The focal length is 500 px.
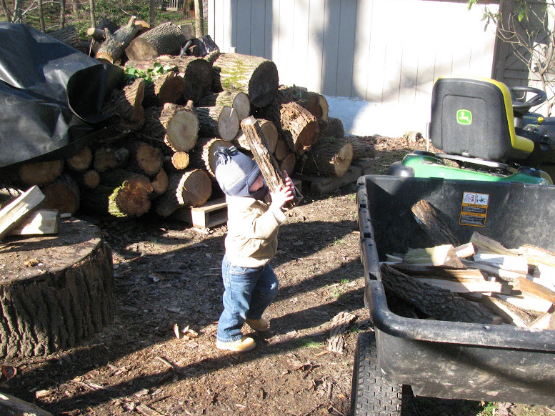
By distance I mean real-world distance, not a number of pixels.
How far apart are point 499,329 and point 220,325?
178cm

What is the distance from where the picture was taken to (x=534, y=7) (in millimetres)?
8392

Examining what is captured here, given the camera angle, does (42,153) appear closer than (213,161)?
Yes

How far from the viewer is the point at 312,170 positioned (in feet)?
20.2

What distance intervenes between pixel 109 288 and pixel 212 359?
0.85 meters

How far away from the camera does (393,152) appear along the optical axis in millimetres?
7774

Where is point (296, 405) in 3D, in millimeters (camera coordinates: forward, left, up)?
(2625, -101, -1032)

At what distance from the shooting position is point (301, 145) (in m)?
5.57

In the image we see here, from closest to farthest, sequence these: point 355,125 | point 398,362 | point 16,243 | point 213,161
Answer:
point 398,362 < point 16,243 < point 213,161 < point 355,125

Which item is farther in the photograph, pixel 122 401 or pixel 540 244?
pixel 540 244

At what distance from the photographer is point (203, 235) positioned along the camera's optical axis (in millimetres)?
4780

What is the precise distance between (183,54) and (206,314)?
3487mm

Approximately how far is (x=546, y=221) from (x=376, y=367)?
1.77 meters

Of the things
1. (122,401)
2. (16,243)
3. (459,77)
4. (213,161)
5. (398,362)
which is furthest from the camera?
(213,161)

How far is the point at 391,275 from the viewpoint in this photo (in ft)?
7.61

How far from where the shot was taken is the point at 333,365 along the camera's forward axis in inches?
117

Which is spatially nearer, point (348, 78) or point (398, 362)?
point (398, 362)

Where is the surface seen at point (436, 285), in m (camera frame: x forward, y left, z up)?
(2.55, -0.80, -0.39)

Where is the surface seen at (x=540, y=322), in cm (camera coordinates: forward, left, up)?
(226, -118, -51)

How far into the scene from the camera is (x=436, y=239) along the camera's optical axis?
3.09 metres

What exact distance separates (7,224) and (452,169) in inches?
123

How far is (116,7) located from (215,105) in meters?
11.2

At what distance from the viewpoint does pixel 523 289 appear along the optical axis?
2542 mm
